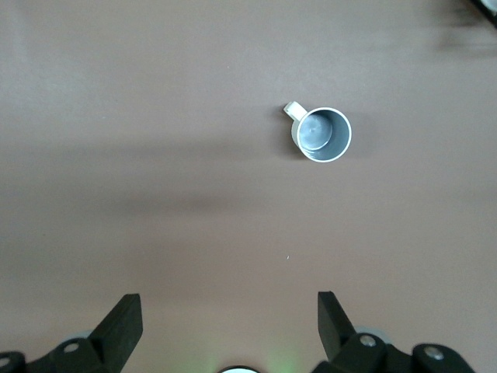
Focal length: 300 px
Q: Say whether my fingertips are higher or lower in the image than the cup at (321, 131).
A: Lower.
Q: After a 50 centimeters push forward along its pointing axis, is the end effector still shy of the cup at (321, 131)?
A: No
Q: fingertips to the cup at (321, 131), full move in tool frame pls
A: 13.8 centimeters right, 11.5 centimeters up and 37.3 centimeters forward.
